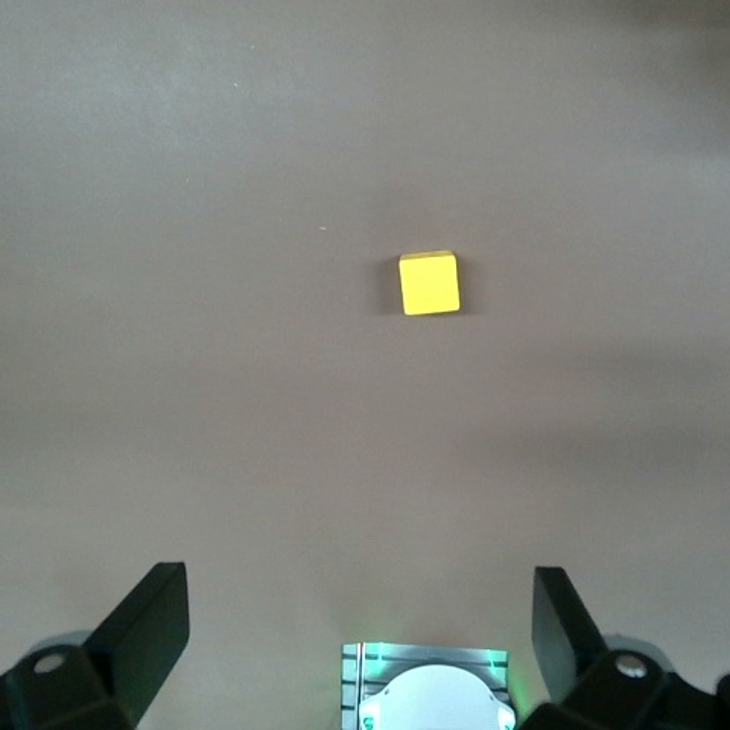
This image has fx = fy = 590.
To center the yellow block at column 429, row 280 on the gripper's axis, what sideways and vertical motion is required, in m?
Right 0.036 metres / up 0.094 metres.
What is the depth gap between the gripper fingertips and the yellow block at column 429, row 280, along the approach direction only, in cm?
36.6 centimetres.
